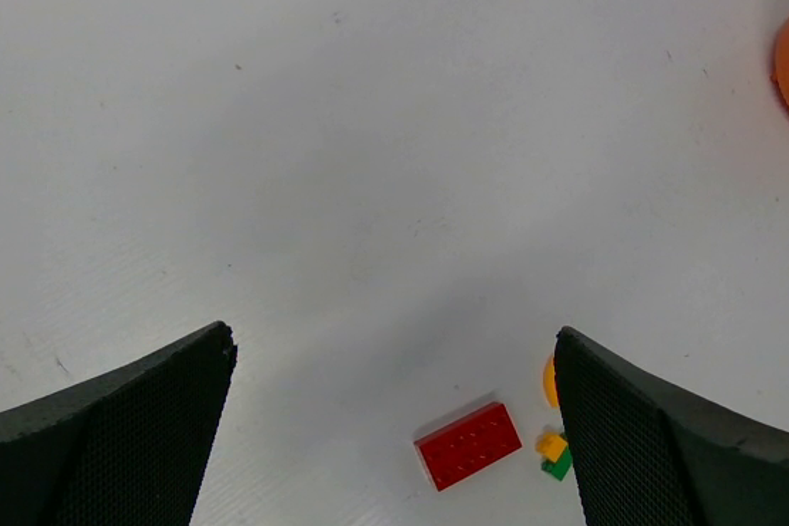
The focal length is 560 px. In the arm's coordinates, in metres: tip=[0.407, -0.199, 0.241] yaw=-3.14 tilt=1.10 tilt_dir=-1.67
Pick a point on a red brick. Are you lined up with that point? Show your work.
Red brick: at (468, 442)
Spot straight below the gripper: (338, 365)
Gap right in the picture ≈ 0.084 m
Gap up in the picture ≈ -0.049 m
Picture right, in the arm's axes = (cos(yaw), sin(yaw)) = (cos(-3.14), sin(-3.14)) = (-1.000, -0.002)
Picture up, in the arm's axes = (-sin(yaw), cos(yaw)) = (0.002, -1.000)
Move = gap right × picture right + gap up × picture up = 0.084 × (-1.000, -0.002) + (-0.049) × (0.002, -1.000) = (-0.084, 0.049) m
Target = tip + move = (0.407, -0.199) + (-0.084, 0.049) = (0.323, -0.150) m
Length of the move = √((-0.084)² + 0.049²) = 0.097 m
Lined up (within 0.02 m)? 0.097 ≥ 0.02, so no
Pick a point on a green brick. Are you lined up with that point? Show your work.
Green brick: at (559, 467)
Spot straight below the gripper: (338, 365)
Gap right in the picture ≈ 0.150 m
Gap up in the picture ≈ -0.066 m
Picture right, in the arm's axes = (cos(yaw), sin(yaw)) = (cos(-3.14), sin(-3.14)) = (-1.000, -0.002)
Picture up, in the arm's axes = (-sin(yaw), cos(yaw)) = (0.002, -1.000)
Move = gap right × picture right + gap up × picture up = 0.150 × (-1.000, -0.002) + (-0.066) × (0.002, -1.000) = (-0.150, 0.066) m
Target = tip + move = (0.407, -0.199) + (-0.150, 0.066) = (0.257, -0.133) m
Length of the move = √((-0.150)² + 0.066²) = 0.164 m
Lined up (within 0.02 m)? 0.164 ≥ 0.02, so no
